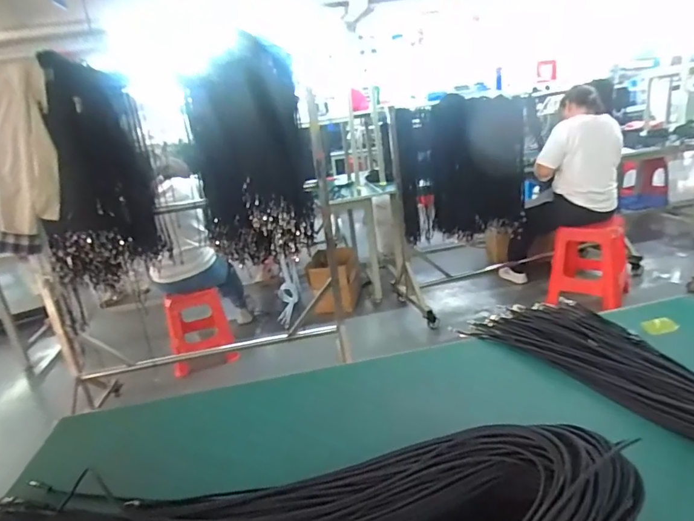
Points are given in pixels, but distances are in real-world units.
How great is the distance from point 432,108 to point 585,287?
4.247 ft

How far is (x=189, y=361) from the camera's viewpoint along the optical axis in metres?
2.278

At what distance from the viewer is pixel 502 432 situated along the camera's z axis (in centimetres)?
47.8

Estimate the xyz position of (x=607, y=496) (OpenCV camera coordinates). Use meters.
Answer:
(0.218, 0.198, 0.387)

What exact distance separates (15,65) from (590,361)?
6.846ft

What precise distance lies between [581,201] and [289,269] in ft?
5.228

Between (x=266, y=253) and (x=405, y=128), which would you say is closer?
(x=266, y=253)

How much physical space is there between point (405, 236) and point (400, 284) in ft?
0.933

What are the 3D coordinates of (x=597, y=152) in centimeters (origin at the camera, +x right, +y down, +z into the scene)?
(129.2, -55.8, 237.7)

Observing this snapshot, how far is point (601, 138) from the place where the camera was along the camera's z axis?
2.370 metres

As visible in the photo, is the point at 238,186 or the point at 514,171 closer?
the point at 238,186

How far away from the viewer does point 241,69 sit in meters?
1.646

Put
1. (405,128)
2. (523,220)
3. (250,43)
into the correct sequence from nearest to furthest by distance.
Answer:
1. (250,43)
2. (405,128)
3. (523,220)

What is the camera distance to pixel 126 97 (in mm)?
1904

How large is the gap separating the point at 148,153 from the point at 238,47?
82.0 cm

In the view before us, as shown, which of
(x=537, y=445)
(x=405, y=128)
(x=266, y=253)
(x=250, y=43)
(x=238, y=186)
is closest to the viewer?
(x=537, y=445)

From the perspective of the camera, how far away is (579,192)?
2.436m

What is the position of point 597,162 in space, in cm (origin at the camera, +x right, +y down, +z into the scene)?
(130.5, -51.0, 240.1)

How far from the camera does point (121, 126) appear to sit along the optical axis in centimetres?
188.1

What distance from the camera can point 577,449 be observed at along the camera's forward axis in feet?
1.360

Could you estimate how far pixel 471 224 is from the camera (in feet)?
8.808

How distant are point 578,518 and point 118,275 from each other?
2070 millimetres

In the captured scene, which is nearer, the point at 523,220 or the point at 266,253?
the point at 266,253
